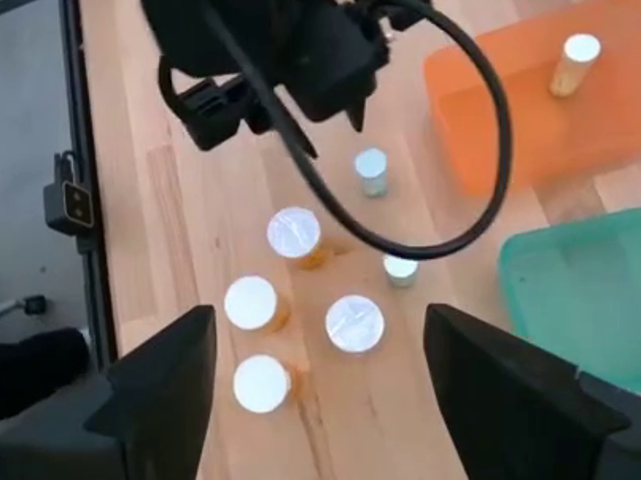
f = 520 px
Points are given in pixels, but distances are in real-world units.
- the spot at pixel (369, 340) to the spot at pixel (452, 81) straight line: 27.7 cm
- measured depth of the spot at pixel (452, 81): 52.4 cm
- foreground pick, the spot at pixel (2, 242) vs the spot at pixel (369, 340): The spot at pixel (369, 340)
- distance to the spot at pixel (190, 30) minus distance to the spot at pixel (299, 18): -5.0 cm
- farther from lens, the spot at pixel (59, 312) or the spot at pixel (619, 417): The spot at pixel (59, 312)
